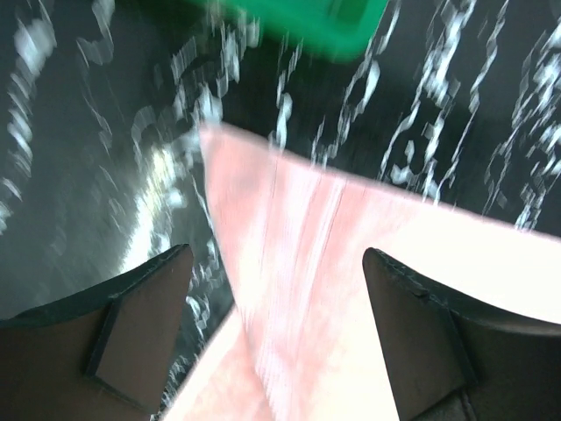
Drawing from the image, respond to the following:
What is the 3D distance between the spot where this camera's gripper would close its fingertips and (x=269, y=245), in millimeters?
131

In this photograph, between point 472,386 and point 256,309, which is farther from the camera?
point 256,309

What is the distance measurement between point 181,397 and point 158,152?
20.9cm

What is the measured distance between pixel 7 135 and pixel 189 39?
0.145m

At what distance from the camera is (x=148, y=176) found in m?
0.256

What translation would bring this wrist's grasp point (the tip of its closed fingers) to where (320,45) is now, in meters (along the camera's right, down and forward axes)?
(0.025, -0.120, 0.053)

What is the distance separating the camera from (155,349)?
10.7 centimetres

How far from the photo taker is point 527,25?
0.279 metres

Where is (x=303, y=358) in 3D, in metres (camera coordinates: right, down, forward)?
(0.019, 0.128, 0.302)

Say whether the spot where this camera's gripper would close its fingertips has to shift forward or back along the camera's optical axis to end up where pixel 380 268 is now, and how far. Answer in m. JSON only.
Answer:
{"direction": "back", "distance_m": 0.022}

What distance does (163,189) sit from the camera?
25.9cm

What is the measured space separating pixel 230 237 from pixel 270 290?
5.7 cm

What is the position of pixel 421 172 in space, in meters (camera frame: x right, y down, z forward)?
(0.118, -0.035, 0.288)

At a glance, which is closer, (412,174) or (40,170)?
(40,170)

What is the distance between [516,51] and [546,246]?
17.9 cm

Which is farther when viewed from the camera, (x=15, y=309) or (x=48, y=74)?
(x=15, y=309)

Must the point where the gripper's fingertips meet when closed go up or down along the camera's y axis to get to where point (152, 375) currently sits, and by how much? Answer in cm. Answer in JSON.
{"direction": "down", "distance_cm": 3.1}

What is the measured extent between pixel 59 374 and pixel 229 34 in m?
0.244

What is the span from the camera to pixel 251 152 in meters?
0.264

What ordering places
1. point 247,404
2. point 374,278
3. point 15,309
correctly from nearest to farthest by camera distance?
1. point 374,278
2. point 15,309
3. point 247,404

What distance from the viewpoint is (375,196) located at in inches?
11.23

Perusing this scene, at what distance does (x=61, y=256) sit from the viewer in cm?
25.7

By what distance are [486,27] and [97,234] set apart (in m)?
0.349

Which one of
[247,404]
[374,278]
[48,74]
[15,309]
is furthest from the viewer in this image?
[247,404]

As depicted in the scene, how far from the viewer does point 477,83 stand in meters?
0.281

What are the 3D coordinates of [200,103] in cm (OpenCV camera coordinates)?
(-6.0, -8.1, 25.2)

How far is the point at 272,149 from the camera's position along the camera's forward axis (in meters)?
0.266
